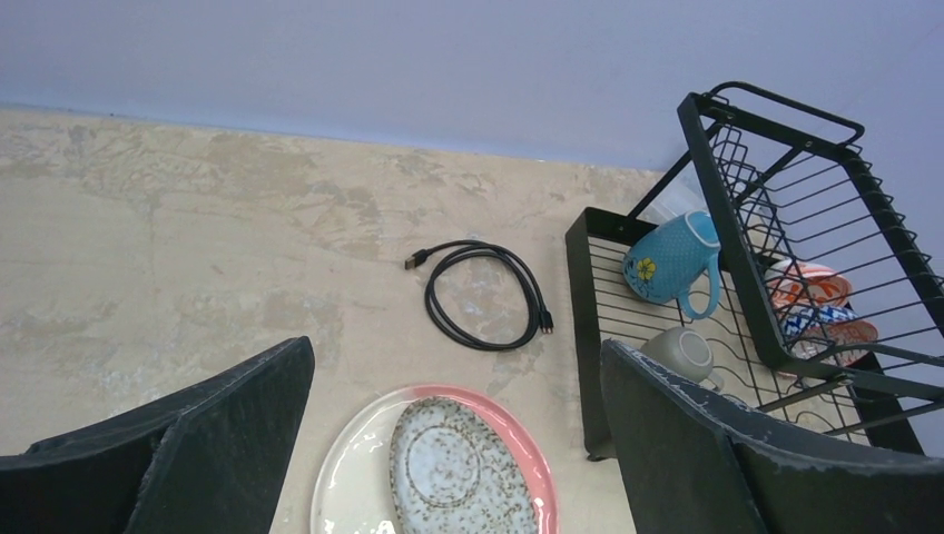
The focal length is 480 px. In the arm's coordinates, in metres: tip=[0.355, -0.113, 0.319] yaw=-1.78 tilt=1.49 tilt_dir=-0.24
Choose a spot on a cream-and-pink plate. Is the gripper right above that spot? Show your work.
Cream-and-pink plate: pixel (352, 501)
Spot straight below the gripper: (346, 515)
Offset right in the picture ≈ 0.003 m
Offset up in the picture ≈ 0.011 m
Picture right, in the arm's axes = (cos(yaw), sin(yaw)) = (cos(-1.78), sin(-1.78)) = (-0.208, -0.978)
Picture up, in the arm's axes = (-sin(yaw), cos(yaw)) = (0.978, -0.208)
Move = offset right × picture right + offset up × picture up = 0.003 × (-0.208, -0.978) + 0.011 × (0.978, -0.208) = (0.010, -0.005) m
Goal = tip + move = (0.355, -0.113) + (0.010, -0.005) = (0.365, -0.118) m
Length of the move = √(0.010² + (-0.005)²) = 0.011 m
Lined up (within 0.02 m)? 0.011 < 0.02, so yes
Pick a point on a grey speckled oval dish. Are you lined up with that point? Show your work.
Grey speckled oval dish: pixel (456, 478)
Spot straight below the gripper: (346, 515)
Offset right in the picture ≈ 0.087 m
Offset up in the picture ≈ 0.033 m
Picture right, in the arm's axes = (cos(yaw), sin(yaw)) = (cos(-1.78), sin(-1.78)) = (-0.208, -0.978)
Picture up, in the arm's axes = (-sin(yaw), cos(yaw)) = (0.978, -0.208)
Move = offset right × picture right + offset up × picture up = 0.087 × (-0.208, -0.978) + 0.033 × (0.978, -0.208) = (0.014, -0.092) m
Goal = tip + move = (0.355, -0.113) + (0.014, -0.092) = (0.369, -0.205) m
Length of the move = √(0.014² + (-0.092)²) = 0.093 m
Lined up (within 0.02 m)? 0.093 ≥ 0.02, so no
